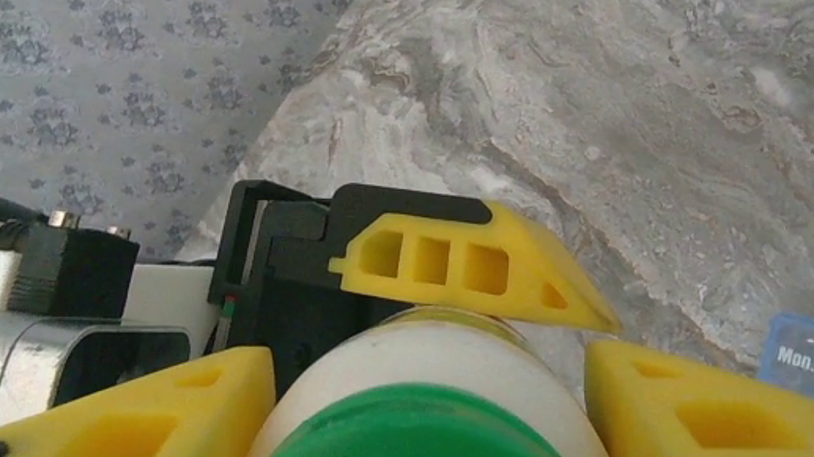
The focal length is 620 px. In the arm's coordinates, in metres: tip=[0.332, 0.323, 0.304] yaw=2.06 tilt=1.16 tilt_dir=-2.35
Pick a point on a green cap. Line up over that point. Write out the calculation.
Green cap: pixel (408, 449)
Where the gripper would land: (426, 372)
Offset right in the picture ≈ 0.016 m, ignoring height (the point only appears left of the landing spot because of the viewpoint)
Offset up in the picture ≈ -0.017 m
Picture right, in the arm's axes = (cos(yaw), sin(yaw)) = (cos(2.06), sin(2.06)) = (-0.470, 0.883)
Picture up, in the arm's axes = (-sin(yaw), cos(yaw)) = (-0.883, -0.470)
Move = offset right × picture right + offset up × picture up = 0.016 × (-0.470, 0.883) + (-0.017) × (-0.883, -0.470) = (0.007, 0.022) m
Target = tip + move = (0.332, 0.323) + (0.007, 0.022) = (0.339, 0.345) m
Length of the move = √(0.007² + 0.022²) = 0.023 m
Lined up before moving (within 0.02 m)? 0.023 ≥ 0.02, so no
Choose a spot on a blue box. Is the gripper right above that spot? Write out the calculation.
Blue box: pixel (800, 347)
Where the gripper would land: (426, 372)
Offset right in the picture ≈ 0.035 m
Offset up in the picture ≈ 0.059 m
Picture right, in the arm's axes = (cos(yaw), sin(yaw)) = (cos(2.06), sin(2.06)) = (-0.470, 0.883)
Picture up, in the arm's axes = (-sin(yaw), cos(yaw)) = (-0.883, -0.470)
Move = offset right × picture right + offset up × picture up = 0.035 × (-0.470, 0.883) + 0.059 × (-0.883, -0.470) = (-0.069, 0.003) m
Target = tip + move = (0.332, 0.323) + (-0.069, 0.003) = (0.263, 0.326) m
Length of the move = √((-0.069)² + 0.003²) = 0.069 m
Lined up (within 0.02 m)? 0.069 ≥ 0.02, so no
